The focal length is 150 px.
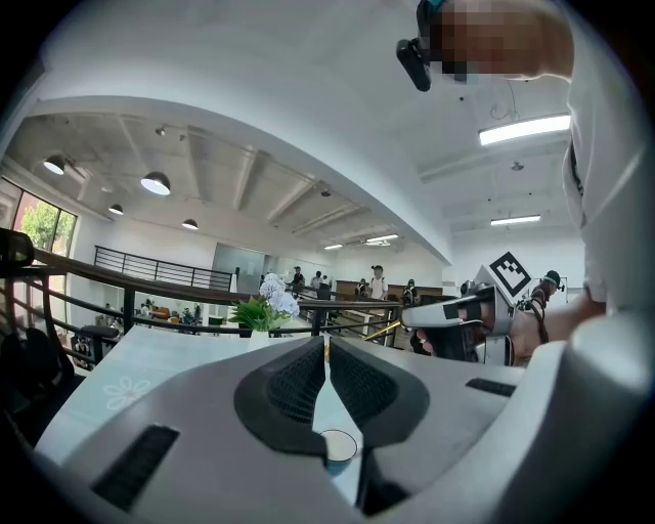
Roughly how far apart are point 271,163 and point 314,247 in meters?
3.444

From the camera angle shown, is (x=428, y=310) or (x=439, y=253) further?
(x=439, y=253)

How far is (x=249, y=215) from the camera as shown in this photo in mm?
5505

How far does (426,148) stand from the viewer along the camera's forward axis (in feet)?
6.824

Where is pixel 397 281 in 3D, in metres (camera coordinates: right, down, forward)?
(2.438, 0.742, 4.950)

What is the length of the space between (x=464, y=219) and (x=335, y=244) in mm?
4374

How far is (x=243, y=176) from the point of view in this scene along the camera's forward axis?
3566 millimetres

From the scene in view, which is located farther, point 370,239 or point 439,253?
point 370,239

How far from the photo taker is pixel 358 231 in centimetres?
523.1

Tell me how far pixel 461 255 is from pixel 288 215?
584.4cm

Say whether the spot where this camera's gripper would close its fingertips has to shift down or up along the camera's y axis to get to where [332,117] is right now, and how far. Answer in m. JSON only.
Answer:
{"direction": "up", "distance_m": 1.668}

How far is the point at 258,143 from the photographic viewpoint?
103.3 cm

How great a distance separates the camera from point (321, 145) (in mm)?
1251

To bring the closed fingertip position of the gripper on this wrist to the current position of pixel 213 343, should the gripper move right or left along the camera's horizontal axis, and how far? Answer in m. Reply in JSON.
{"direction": "left", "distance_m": 0.559}

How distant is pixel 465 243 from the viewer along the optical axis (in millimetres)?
3744

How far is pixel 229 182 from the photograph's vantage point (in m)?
3.800

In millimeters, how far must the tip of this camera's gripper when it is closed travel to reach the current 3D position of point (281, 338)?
940

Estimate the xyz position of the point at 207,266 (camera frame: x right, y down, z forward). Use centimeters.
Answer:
(-424.0, 22.9, 473.4)

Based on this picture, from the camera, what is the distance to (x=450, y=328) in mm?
173

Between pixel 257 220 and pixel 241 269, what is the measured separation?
2035 mm

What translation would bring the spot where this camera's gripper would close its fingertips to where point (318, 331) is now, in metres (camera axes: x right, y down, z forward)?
(-0.065, 0.520, 1.070)

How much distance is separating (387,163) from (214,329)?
266.3 cm

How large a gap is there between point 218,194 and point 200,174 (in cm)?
110.7

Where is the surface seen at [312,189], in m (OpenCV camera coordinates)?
(-0.346, -1.840, 3.814)

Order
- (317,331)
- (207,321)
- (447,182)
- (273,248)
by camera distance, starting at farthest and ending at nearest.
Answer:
(273,248) > (207,321) > (447,182) > (317,331)

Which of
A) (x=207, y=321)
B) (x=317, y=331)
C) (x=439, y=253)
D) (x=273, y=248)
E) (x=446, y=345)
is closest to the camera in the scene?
(x=446, y=345)

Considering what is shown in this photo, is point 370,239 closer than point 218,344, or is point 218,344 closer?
point 218,344
